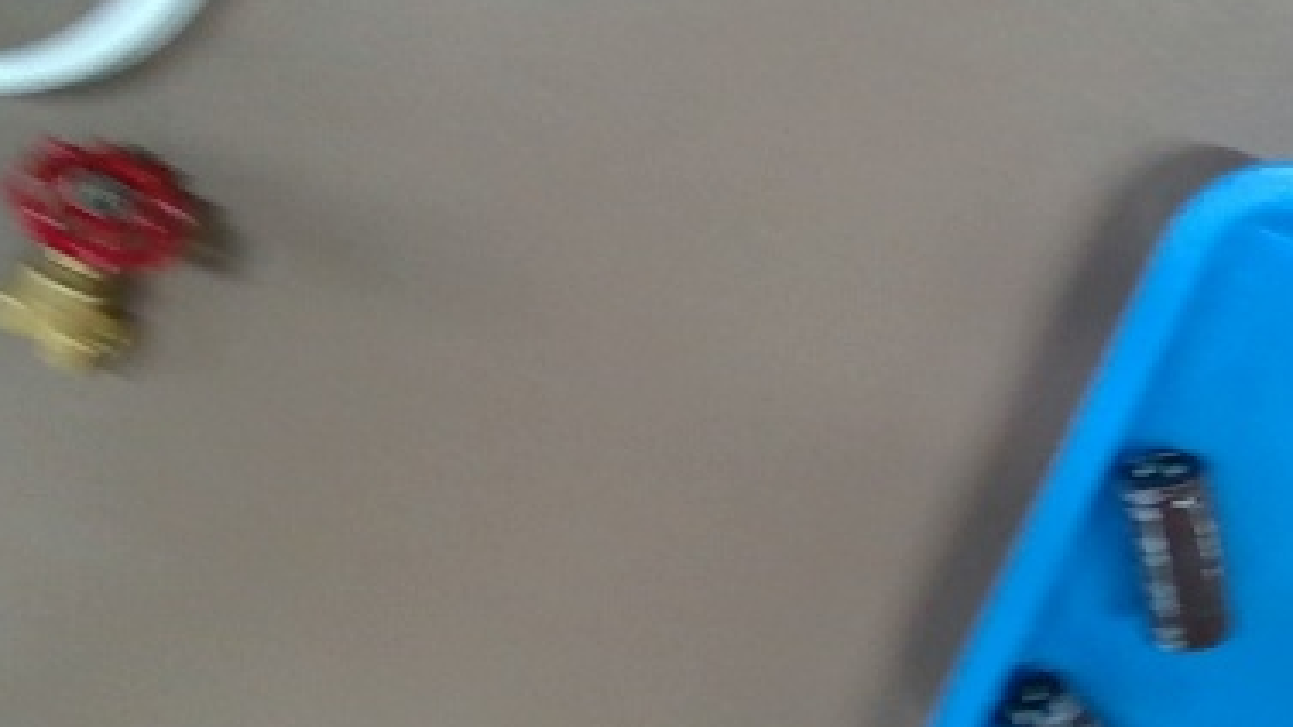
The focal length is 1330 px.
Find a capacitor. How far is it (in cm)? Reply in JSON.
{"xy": [1160, 481], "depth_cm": 42.5}
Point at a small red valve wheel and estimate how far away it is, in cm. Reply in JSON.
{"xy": [111, 217], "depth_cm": 40.5}
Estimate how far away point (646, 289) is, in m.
0.441
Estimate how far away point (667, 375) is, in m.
0.449
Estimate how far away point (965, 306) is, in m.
0.439
